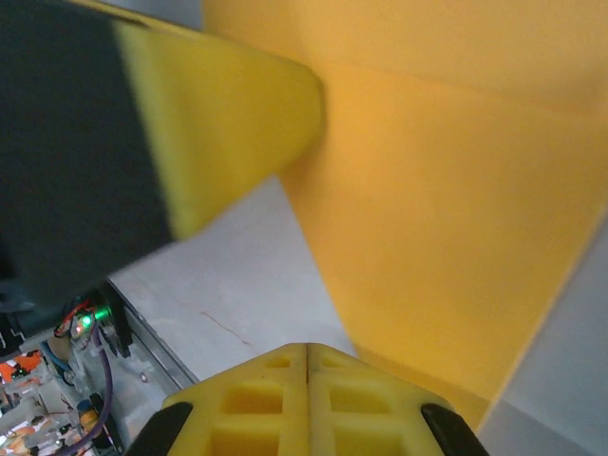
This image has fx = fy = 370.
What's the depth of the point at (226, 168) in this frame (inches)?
approx. 2.6 in

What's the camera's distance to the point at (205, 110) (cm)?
approx. 6.1 cm

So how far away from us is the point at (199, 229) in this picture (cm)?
approx. 6.6 cm

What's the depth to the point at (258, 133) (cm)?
approx. 7.0 cm

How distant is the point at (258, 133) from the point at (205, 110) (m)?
approx. 0.012 m

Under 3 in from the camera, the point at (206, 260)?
no

